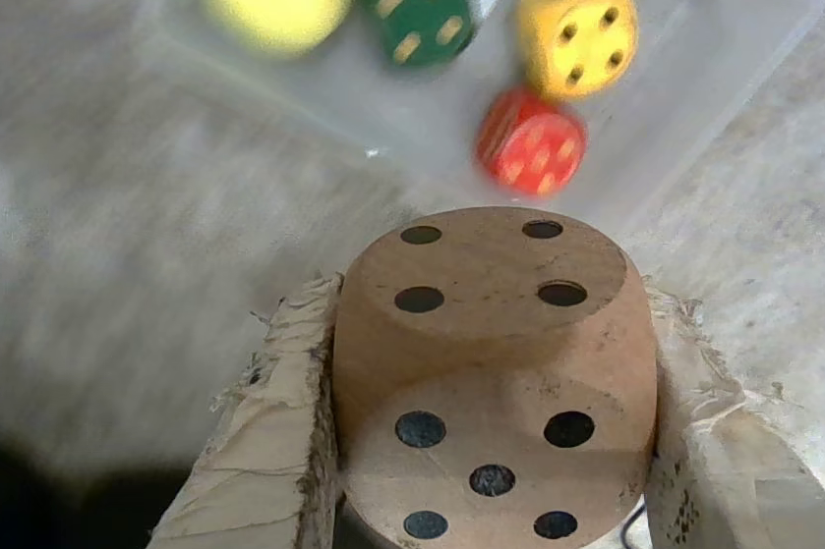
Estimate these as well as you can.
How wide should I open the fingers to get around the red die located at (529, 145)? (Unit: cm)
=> 6.0 centimetres.
